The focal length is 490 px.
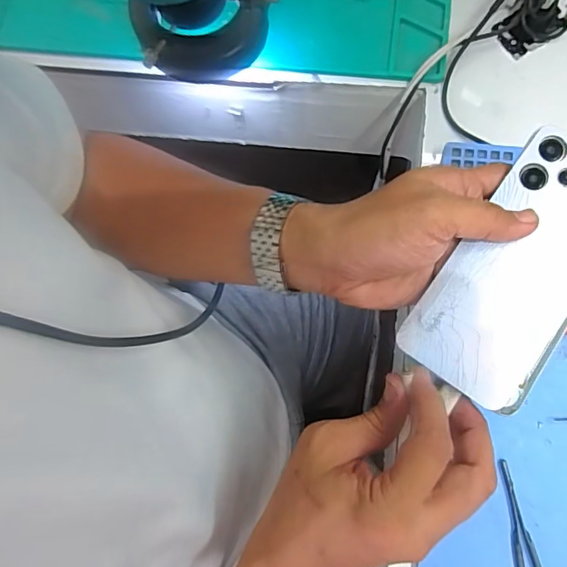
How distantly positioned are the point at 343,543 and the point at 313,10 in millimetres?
448

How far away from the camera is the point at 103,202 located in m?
0.372

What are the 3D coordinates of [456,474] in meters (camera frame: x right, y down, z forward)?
(0.095, 0.104, 0.250)

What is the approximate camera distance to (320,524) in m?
0.242

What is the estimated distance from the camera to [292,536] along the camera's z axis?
250 millimetres

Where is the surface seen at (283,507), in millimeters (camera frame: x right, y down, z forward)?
(2, 119, 257)

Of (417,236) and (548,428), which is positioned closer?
(417,236)

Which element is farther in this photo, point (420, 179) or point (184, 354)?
point (184, 354)

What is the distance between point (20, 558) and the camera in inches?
8.26

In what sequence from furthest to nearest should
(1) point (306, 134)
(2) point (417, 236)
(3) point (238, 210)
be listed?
1. (1) point (306, 134)
2. (3) point (238, 210)
3. (2) point (417, 236)

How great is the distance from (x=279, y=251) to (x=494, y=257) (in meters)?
0.130

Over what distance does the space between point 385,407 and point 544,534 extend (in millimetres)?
164

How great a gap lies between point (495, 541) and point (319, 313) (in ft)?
1.094

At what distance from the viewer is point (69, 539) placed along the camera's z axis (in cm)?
23.3

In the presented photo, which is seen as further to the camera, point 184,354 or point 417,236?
point 184,354

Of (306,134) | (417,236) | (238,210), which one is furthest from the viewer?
(306,134)

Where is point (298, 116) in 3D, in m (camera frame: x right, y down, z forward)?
(0.020, -0.167, 0.501)

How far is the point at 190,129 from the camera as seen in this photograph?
1.859 ft

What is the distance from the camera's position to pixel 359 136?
0.515 meters

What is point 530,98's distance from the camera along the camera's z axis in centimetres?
40.7

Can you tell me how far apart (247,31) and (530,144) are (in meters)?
0.211

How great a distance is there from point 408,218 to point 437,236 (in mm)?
19

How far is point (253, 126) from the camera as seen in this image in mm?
536
